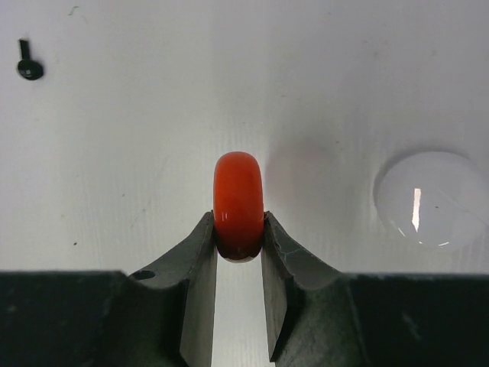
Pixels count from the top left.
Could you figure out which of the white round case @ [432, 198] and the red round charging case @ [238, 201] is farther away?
The white round case
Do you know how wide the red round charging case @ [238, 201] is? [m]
0.019 m
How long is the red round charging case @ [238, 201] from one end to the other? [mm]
46 mm
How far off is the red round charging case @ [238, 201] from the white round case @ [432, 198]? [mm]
94 mm
